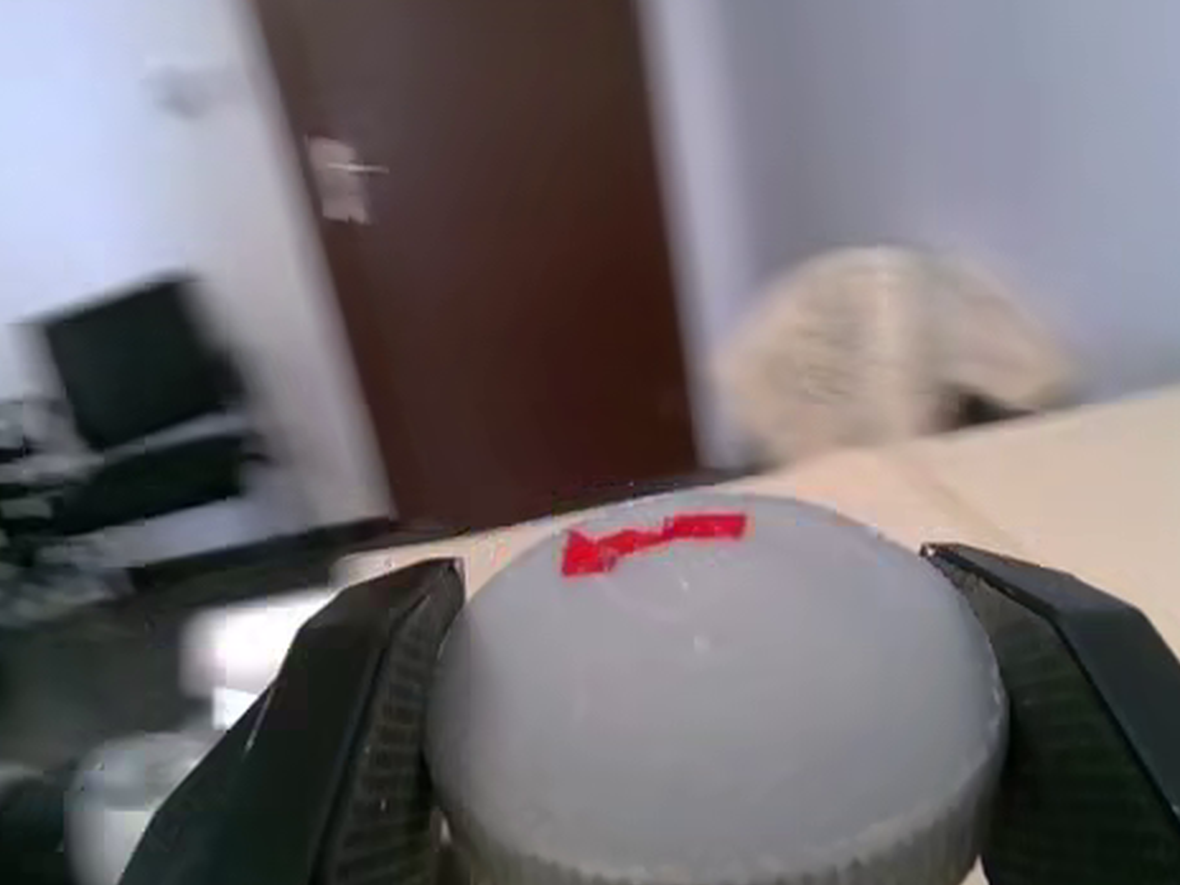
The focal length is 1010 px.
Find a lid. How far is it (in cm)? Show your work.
Location: (713, 733)
Edges: (431, 714), (1002, 759)
Apparent size = √((1002 − 431)² + (759 − 714)²) = 573 px
Physical size ≈ 4.6 cm
Depth = focal length × physical size ÷ apparent size = 1010 × 4.6 ÷ 573 = 8.1 cm
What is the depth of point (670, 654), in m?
0.081
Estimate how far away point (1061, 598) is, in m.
0.081
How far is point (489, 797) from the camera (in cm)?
7.7
